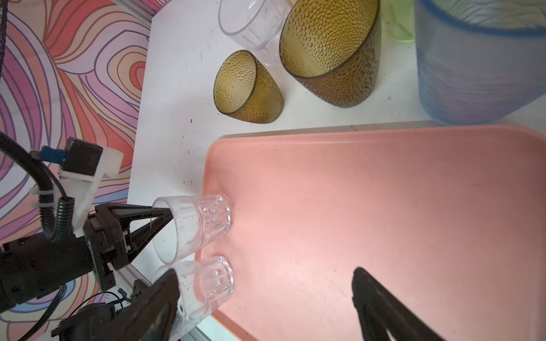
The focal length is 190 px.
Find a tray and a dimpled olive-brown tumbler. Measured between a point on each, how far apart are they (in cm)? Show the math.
Tray: at (418, 205), depth ≈ 17.8 cm
Dimpled olive-brown tumbler: at (330, 36), depth ≈ 19.5 cm
Difference across the image ≈ 17.5 cm
Depth difference = 19.5 - 17.8 = 1.7 cm
Straight-line distance = √(difference across the image² + depth difference²) = √(17.5² + 1.7²) = 17.6 cm
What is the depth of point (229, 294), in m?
0.29
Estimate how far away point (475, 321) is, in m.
0.15
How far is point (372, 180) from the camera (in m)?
0.20
